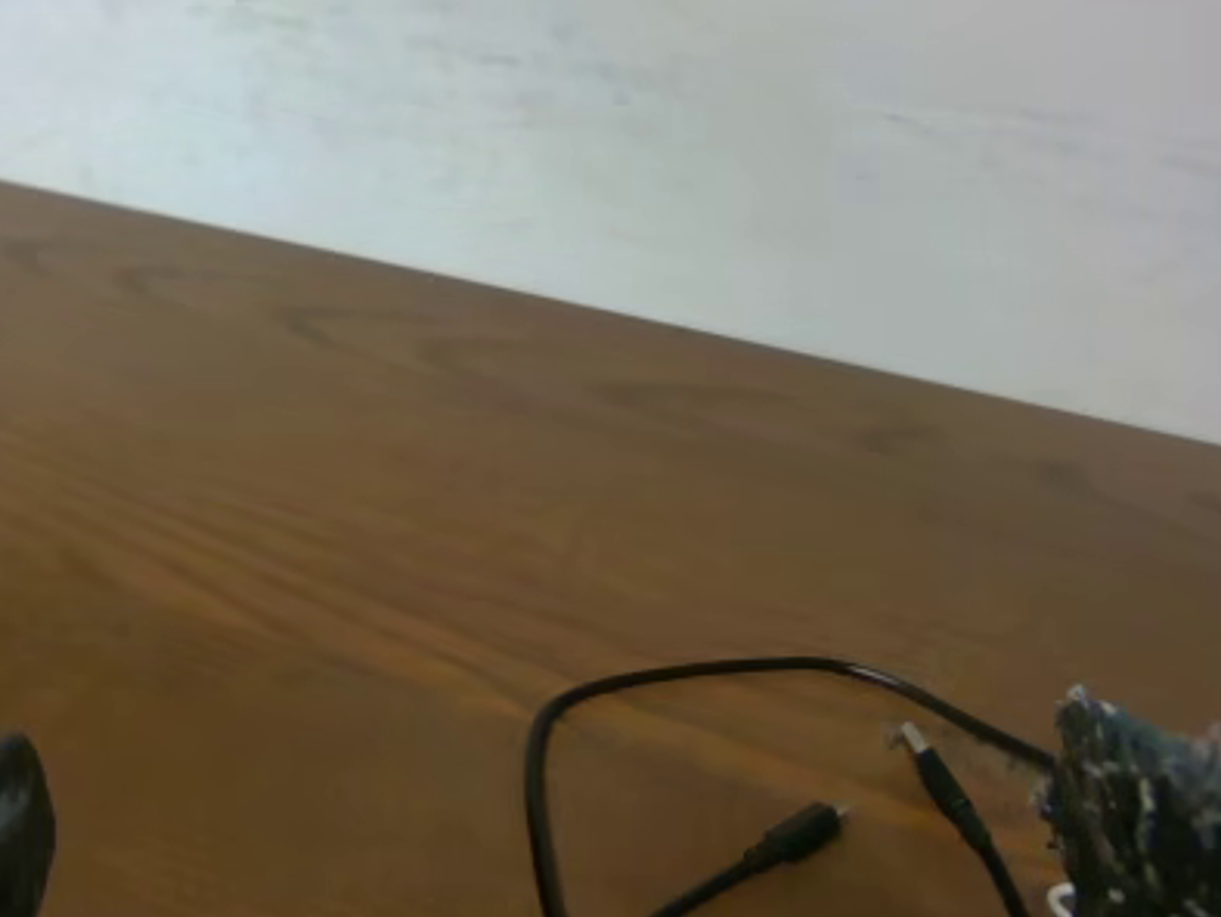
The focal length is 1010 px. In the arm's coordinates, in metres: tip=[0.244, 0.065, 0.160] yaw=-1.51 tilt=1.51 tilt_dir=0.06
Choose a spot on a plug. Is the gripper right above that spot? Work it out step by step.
Plug: at (797, 831)
Going straight down, the gripper lands: below the picture
Error right in the picture ≈ 0.094 m
Error up in the picture ≈ 0.147 m
Picture right, in the arm's axes = (cos(yaw), sin(yaw)) = (cos(-1.51), sin(-1.51)) = (0.061, -0.998)
Picture up, in the arm's axes = (-sin(yaw), cos(yaw)) = (0.998, 0.061)
Move = error right × picture right + error up × picture up = 0.094 × (0.061, -0.998) + 0.147 × (0.998, 0.061) = (0.152, -0.085) m
Goal = tip + move = (0.244, 0.065) + (0.152, -0.085) = (0.396, -0.020) m
Length of the move = √(0.152² + (-0.085)²) = 0.174 m
Lined up (within 0.02 m)? 0.174 ≥ 0.02, so no
